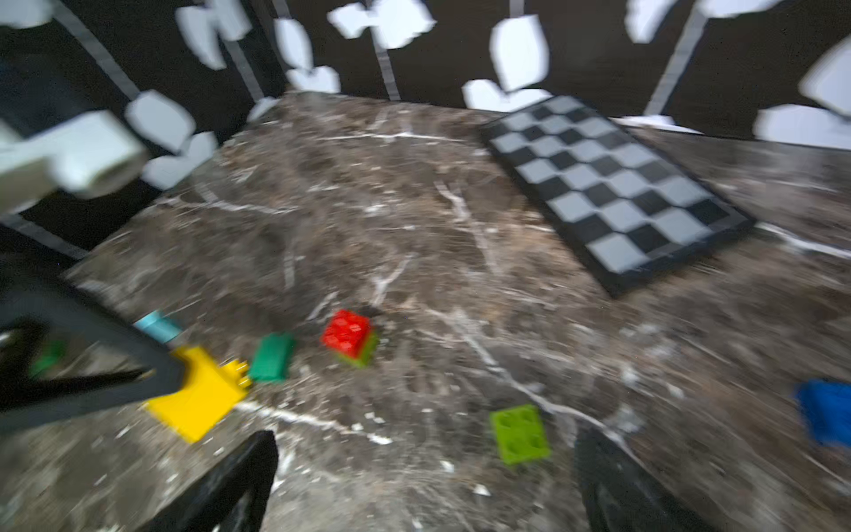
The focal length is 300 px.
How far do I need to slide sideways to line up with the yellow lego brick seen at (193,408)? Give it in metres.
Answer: left: 0.144
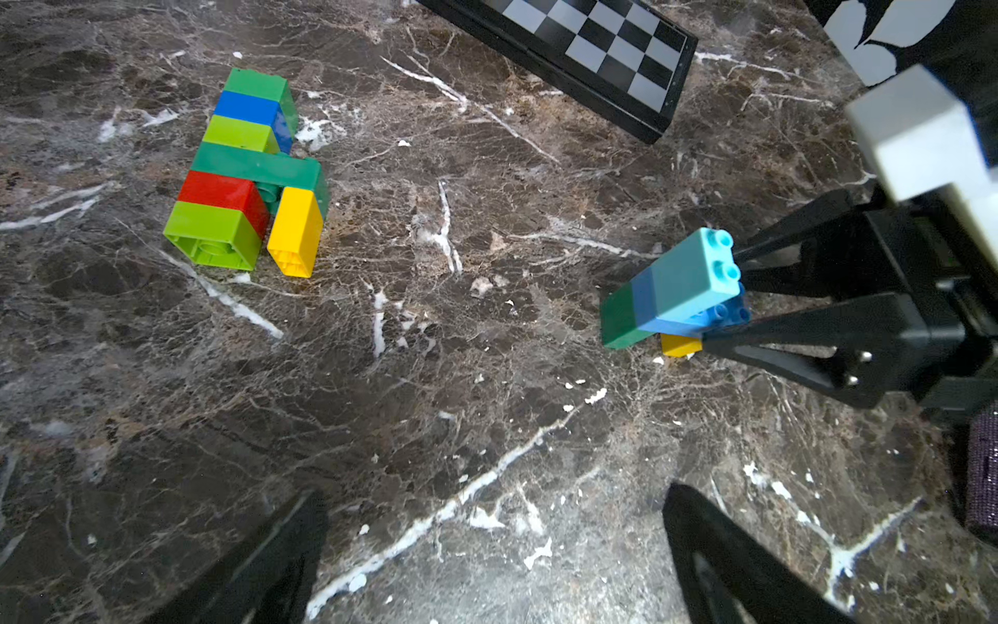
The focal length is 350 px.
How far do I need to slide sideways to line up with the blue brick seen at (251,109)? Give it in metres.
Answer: left: 0.144
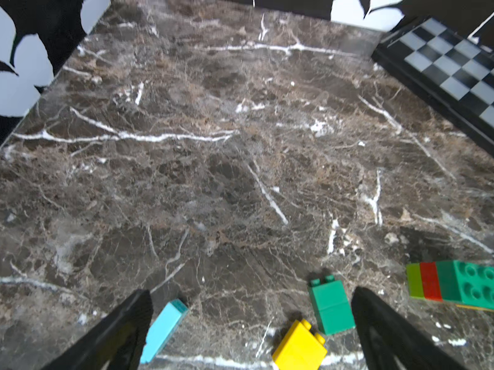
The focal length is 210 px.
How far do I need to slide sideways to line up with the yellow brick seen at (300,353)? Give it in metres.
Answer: right: 0.046
